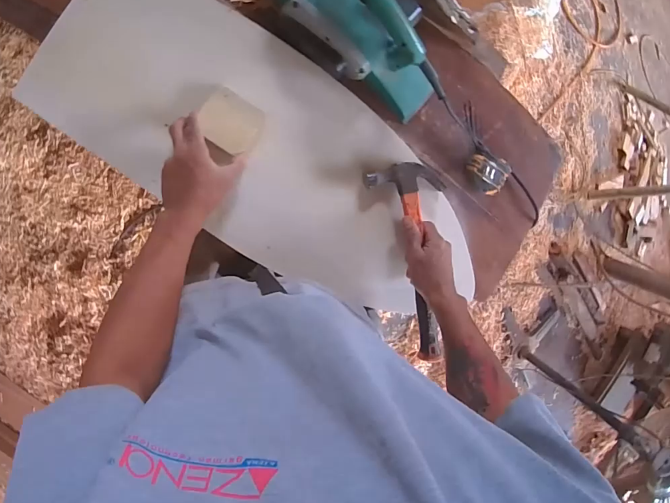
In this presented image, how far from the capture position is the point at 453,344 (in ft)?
1.754

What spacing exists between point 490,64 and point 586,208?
1.286 meters

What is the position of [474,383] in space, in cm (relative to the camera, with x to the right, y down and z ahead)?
(18.6, 16.8, 49.3)

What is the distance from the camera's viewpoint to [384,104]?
614 mm

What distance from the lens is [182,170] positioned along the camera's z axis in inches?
19.18

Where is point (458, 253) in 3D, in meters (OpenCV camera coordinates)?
(0.217, 0.007, 0.698)

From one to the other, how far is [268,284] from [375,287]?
7.94 inches

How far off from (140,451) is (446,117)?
63.8cm

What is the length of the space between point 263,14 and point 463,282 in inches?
21.81

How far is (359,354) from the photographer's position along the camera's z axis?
0.350 metres

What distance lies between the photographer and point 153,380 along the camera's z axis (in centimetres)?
36.1

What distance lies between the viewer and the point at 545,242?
5.240 feet

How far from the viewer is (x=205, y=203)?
50.1 cm

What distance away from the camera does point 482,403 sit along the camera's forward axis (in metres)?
0.473

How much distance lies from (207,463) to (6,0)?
750 millimetres

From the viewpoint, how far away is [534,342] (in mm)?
1675

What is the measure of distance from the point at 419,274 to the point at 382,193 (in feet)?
0.462

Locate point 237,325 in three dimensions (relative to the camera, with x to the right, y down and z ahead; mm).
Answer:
(-102, 80, 428)

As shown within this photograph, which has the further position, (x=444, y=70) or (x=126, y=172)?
(x=444, y=70)
